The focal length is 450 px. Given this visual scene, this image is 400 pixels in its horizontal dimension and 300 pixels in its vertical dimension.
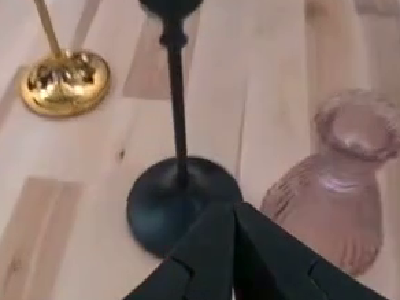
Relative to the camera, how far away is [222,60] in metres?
0.339

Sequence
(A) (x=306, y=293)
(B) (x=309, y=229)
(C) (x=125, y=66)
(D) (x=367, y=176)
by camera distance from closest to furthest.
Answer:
1. (A) (x=306, y=293)
2. (D) (x=367, y=176)
3. (B) (x=309, y=229)
4. (C) (x=125, y=66)

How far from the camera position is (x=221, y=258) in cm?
7.4

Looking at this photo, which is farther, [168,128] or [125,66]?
[125,66]

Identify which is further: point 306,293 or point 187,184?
point 187,184

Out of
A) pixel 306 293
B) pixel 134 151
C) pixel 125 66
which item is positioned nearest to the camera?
pixel 306 293

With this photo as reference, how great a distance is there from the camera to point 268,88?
321mm

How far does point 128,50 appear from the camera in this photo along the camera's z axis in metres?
0.347

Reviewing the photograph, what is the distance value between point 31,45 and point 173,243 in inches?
8.22

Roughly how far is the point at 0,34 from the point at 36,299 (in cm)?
22.9

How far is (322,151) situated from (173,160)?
0.338ft

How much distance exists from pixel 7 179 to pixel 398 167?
244 millimetres

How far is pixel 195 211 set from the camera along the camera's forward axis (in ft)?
0.826

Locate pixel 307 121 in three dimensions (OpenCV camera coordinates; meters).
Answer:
(0.073, -0.019, 0.302)

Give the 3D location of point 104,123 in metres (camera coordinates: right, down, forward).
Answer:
(-0.065, -0.018, 0.302)

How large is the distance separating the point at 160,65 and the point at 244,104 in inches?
2.89

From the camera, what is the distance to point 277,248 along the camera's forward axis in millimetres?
77

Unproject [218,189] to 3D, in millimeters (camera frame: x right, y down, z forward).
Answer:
(11, 23, 260)

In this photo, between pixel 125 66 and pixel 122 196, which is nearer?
pixel 122 196

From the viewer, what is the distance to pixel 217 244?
0.079m

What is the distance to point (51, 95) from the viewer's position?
1.017 feet

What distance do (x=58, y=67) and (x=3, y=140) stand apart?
6.5 cm

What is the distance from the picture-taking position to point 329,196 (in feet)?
0.711
